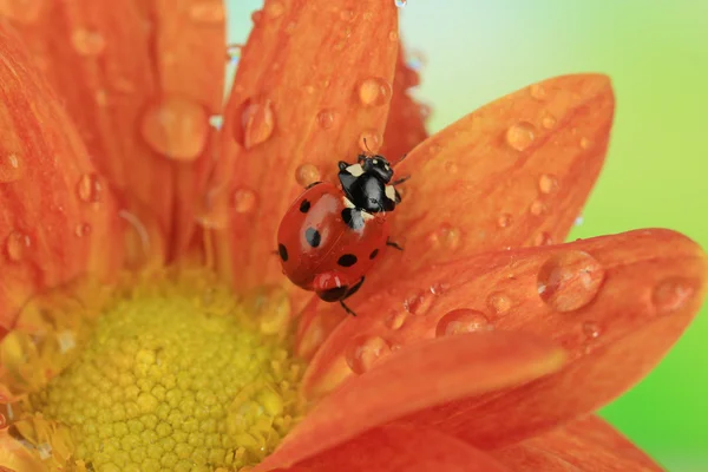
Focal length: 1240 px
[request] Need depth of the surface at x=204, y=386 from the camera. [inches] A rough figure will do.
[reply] About 2 in.
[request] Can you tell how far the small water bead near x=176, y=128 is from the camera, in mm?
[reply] About 65 mm.
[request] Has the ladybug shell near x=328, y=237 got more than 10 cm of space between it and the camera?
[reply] No.
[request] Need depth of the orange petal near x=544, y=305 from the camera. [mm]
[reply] About 51 mm.
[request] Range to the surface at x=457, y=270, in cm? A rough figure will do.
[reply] About 5 cm.
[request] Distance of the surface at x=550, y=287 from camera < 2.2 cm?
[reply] No.
